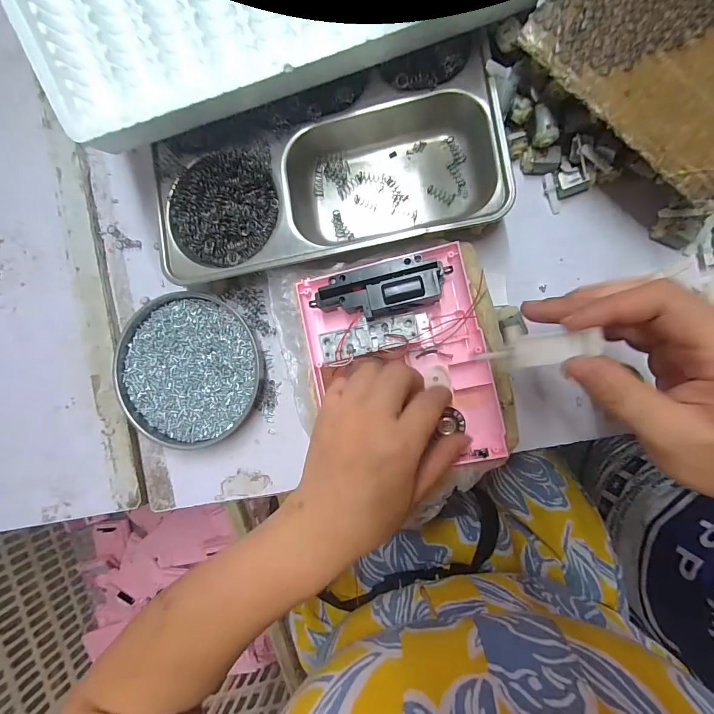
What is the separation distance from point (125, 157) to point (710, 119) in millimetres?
468

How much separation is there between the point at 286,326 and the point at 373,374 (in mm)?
94

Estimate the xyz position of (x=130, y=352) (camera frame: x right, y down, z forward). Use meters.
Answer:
(-0.211, -0.004, 0.330)

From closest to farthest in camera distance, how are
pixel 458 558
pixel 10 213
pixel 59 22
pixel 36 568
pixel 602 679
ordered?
pixel 602 679, pixel 59 22, pixel 458 558, pixel 10 213, pixel 36 568

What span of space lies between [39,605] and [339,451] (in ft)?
4.301

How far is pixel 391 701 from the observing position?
0.586 ft

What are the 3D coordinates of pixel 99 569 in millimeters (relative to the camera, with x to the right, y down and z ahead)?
(-753, 620, 1040)

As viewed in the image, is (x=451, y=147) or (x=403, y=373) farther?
(x=451, y=147)

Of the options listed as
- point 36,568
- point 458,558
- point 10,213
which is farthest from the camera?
point 36,568

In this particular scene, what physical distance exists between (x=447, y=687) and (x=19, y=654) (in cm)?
128.8

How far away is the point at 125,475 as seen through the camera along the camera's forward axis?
13.44 inches

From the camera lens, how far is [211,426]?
322 mm

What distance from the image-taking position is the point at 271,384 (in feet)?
1.075

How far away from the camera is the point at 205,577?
246 millimetres

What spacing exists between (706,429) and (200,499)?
36.9 centimetres

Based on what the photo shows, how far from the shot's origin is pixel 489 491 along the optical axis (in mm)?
361

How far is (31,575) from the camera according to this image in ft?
3.264

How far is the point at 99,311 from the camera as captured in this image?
0.348 m

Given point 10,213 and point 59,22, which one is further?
point 10,213

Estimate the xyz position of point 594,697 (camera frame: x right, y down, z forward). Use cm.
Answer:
(10.7, 15.3, 16.0)

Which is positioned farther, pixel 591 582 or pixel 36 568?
pixel 36 568

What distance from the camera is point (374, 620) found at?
0.285 m

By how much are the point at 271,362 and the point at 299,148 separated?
0.601 feet
